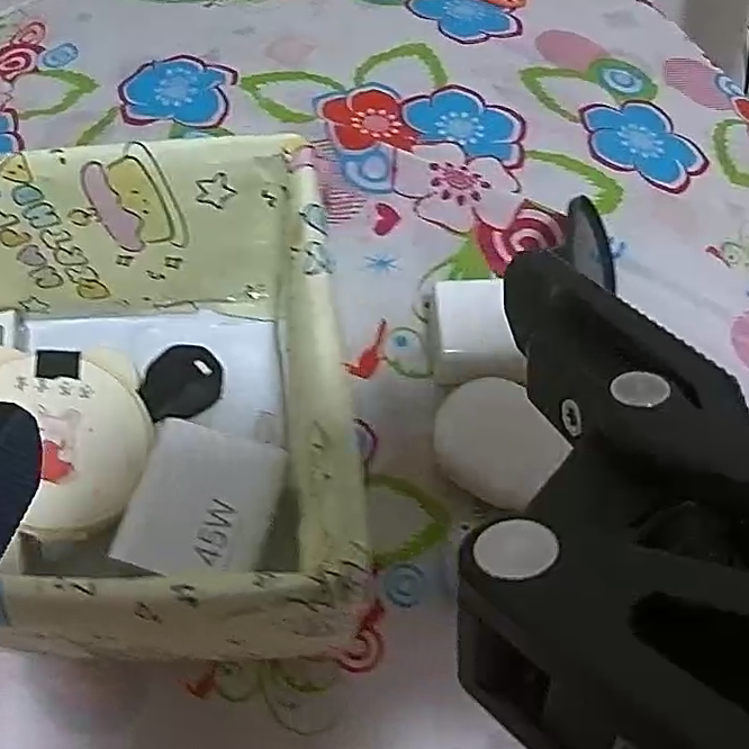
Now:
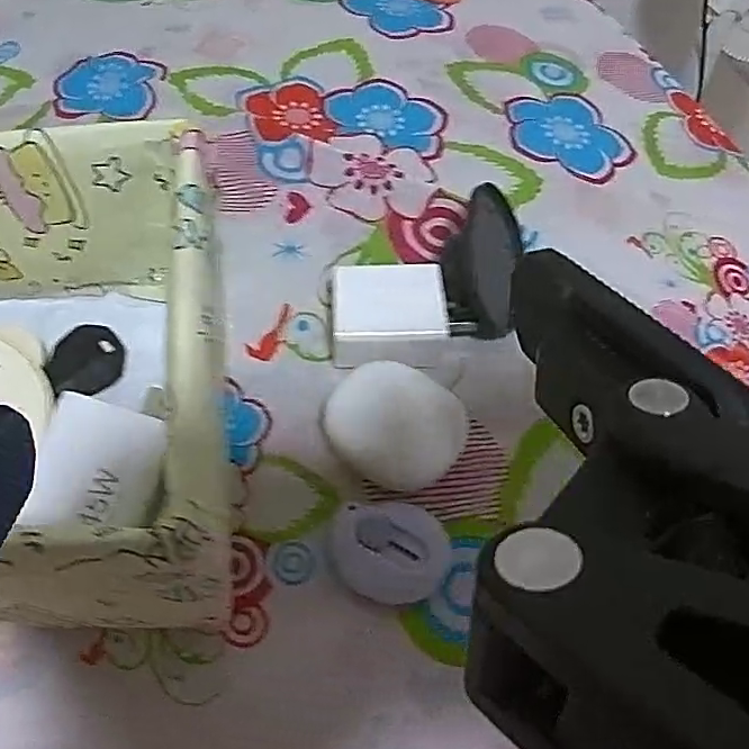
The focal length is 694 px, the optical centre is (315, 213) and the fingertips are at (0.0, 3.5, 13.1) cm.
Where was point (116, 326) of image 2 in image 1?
[212, 346]
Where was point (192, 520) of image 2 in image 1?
[356, 562]
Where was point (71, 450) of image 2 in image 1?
[179, 480]
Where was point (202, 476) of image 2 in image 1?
[356, 512]
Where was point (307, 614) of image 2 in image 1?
[420, 637]
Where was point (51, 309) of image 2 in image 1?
[140, 328]
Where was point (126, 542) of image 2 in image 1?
[290, 589]
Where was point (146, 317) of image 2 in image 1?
[244, 336]
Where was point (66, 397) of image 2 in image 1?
[169, 424]
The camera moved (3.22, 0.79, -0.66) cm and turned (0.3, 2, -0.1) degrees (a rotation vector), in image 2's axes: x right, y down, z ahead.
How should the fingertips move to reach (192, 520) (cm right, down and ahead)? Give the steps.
Same point in image 1: (356, 562)
Lens distortion: too large to triangulate
Depth by eye ≈ 14.7 cm
Right of the camera ≈ -2.8 cm
Down from the camera ≈ 7.1 cm
From the fingertips = (right, down, depth) - fingertips = (-2.8, 7.1, 14.7) - (0.0, 3.5, 13.1) = (-2.8, 3.6, 1.6) cm
Is that point where the fingertips would close? no
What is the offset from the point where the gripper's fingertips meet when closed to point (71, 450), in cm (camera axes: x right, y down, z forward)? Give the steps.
Same point in image 1: (179, 480)
Lens distortion: too large to triangulate
Depth by eye ≈ 22.1 cm
Right of the camera ≈ -8.5 cm
Down from the camera ≈ 8.2 cm
From the fingertips = (right, down, depth) - fingertips = (-8.5, 8.2, 22.1) - (0.0, 3.5, 13.1) = (-8.5, 4.7, 9.0) cm
Is that point where the fingertips would close? no
